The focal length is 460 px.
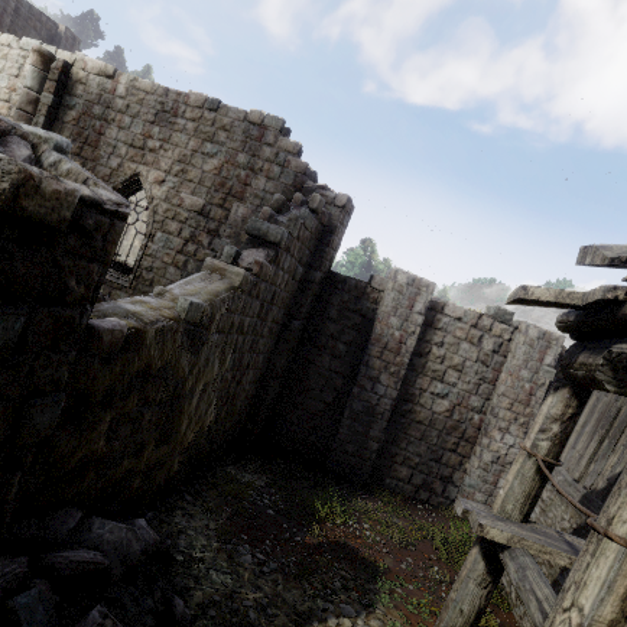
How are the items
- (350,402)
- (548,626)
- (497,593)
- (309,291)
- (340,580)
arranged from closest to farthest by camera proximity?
(548,626), (340,580), (497,593), (309,291), (350,402)

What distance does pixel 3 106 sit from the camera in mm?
15331

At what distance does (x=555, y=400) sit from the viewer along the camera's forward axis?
17.1 feet

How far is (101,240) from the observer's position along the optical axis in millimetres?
4251

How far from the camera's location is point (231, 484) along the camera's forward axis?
9.49 meters

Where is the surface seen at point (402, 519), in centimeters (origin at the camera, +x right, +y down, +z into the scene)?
(234, 542, 1184)

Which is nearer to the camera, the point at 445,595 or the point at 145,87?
the point at 445,595

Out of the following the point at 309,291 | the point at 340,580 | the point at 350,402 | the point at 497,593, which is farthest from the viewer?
the point at 350,402

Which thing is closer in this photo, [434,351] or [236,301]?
[236,301]

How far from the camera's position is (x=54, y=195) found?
355 centimetres

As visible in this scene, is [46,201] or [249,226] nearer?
[46,201]

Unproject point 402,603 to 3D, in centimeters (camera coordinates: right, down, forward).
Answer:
(155, 505, 778)

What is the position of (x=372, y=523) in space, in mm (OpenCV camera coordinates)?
(1375, 4932, 10564)

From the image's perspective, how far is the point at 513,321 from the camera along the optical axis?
13944mm

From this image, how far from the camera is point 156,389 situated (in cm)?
700

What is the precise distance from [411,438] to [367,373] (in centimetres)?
256

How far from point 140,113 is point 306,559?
43.1 feet

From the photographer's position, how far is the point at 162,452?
785 cm

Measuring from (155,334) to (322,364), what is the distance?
781 cm

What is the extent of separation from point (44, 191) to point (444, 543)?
36.1 feet

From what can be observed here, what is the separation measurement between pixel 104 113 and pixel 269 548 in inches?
526

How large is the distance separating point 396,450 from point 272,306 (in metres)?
6.30

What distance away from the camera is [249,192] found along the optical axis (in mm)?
13507
